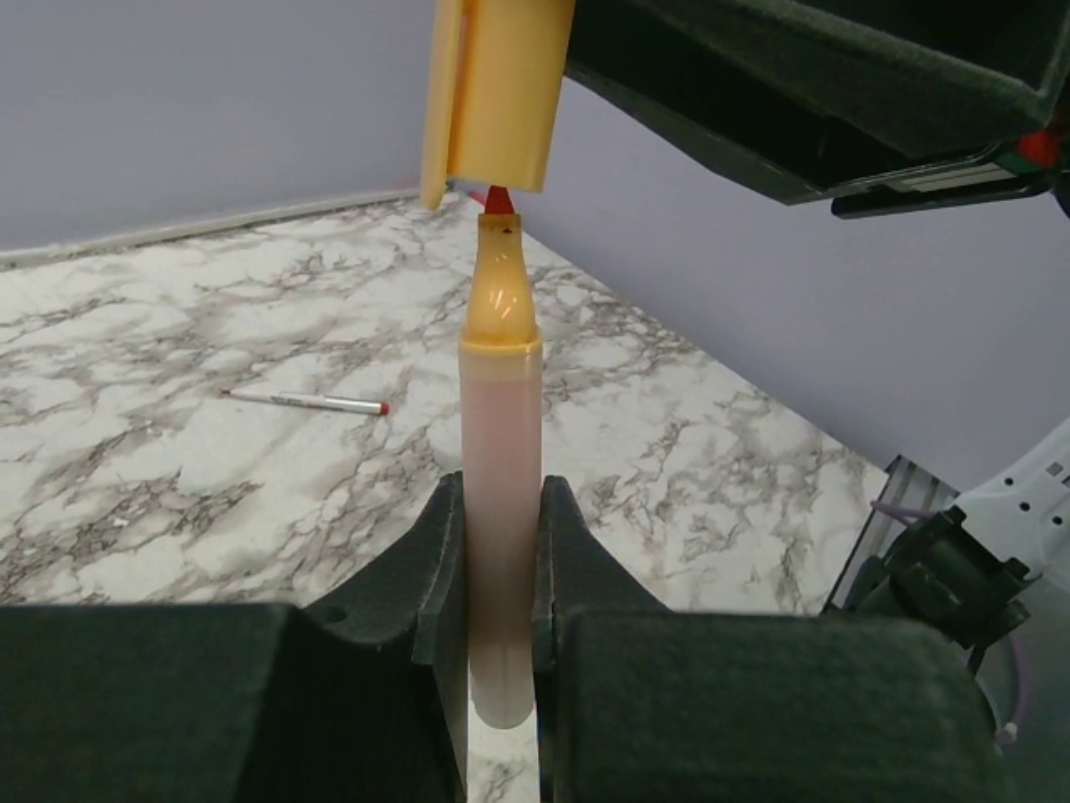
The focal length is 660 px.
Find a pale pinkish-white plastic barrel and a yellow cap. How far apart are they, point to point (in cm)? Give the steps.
Pale pinkish-white plastic barrel: at (499, 385), depth ≈ 10.6 cm
Yellow cap: at (499, 51), depth ≈ 9.1 cm
Difference across the image ≈ 4.6 cm
Depth difference = 10.6 − 9.1 = 1.5 cm
Straight-line distance = √(difference across the image² + depth difference²) = √(4.6² + 1.5²) = 4.8 cm
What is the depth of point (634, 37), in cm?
10.2
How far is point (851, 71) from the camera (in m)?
0.09
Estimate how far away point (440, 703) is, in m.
0.08
